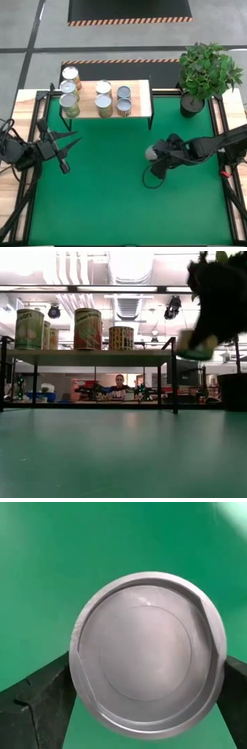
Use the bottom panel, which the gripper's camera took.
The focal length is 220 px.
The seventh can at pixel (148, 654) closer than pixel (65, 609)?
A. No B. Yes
B.
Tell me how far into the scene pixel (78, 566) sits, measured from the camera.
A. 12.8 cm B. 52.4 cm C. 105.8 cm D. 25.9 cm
D.
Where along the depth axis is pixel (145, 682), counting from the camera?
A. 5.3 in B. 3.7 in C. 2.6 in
B.
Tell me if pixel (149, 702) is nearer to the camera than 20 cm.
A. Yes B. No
A.
